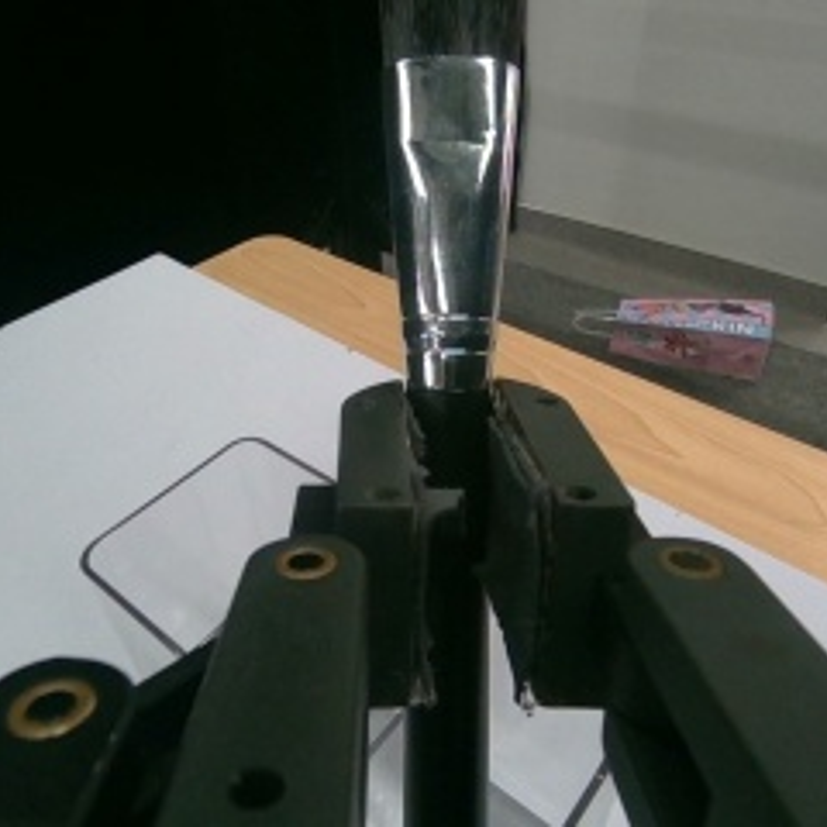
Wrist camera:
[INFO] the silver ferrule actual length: 4 cm
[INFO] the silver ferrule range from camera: 9 cm
